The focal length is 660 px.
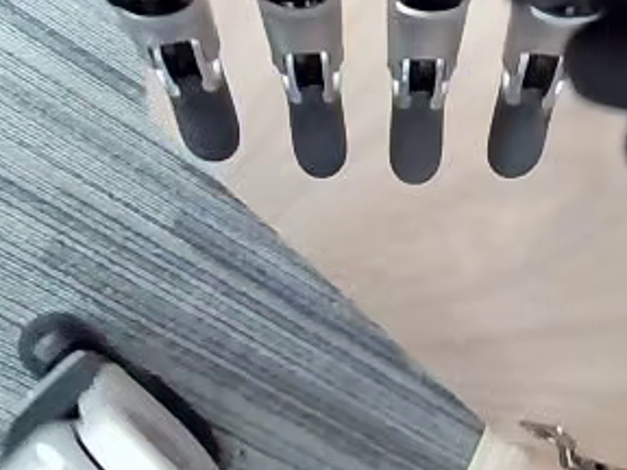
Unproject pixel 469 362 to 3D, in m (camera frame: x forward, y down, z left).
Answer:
(0.482, 0.096, -0.118)

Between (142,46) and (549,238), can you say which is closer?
(142,46)

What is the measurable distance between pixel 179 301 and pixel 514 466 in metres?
0.341

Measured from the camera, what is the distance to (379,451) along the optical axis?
0.616m

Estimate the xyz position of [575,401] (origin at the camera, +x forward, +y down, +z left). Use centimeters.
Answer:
(39.1, 10.4, -16.5)

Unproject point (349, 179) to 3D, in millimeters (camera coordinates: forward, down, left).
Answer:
(367, -30, -21)

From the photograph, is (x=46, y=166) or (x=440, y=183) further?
(x=46, y=166)

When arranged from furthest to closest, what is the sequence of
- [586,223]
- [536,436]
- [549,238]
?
[536,436], [549,238], [586,223]

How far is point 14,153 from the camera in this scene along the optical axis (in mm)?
600

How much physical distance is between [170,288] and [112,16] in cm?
24.8

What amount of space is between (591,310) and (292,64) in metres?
0.194

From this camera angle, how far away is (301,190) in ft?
1.459

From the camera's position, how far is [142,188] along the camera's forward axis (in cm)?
61.6

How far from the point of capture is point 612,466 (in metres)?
0.458

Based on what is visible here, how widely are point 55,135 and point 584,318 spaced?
48.0 centimetres

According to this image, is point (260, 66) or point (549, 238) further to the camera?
point (260, 66)

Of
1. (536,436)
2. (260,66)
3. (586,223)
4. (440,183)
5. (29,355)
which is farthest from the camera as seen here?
(29,355)

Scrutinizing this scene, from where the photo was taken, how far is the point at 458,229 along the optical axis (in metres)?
0.322

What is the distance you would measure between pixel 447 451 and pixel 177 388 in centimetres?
26.5

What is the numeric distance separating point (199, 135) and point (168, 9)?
0.053 metres

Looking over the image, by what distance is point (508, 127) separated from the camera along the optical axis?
0.142 m

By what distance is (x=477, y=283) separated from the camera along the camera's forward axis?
0.355 metres

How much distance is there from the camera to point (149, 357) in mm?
590
